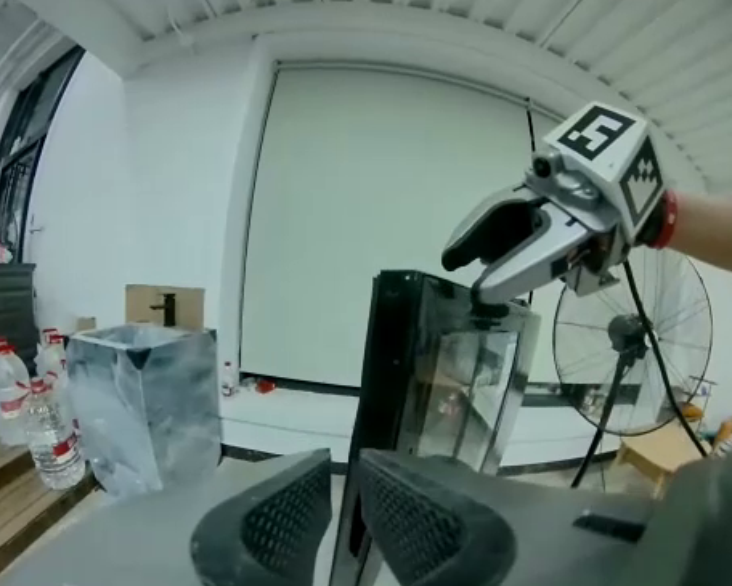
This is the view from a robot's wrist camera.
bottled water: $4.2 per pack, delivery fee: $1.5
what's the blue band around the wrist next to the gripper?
the band around the wrist is actually red, not blue.

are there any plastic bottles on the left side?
yes, there are some clear plastic bottles on the left.

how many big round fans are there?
just one

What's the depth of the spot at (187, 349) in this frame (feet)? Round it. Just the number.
3

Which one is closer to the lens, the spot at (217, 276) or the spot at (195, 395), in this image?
spot at (195, 395)

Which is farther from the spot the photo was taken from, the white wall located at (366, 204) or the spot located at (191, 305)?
white wall

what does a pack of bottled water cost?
$4.2 per pack

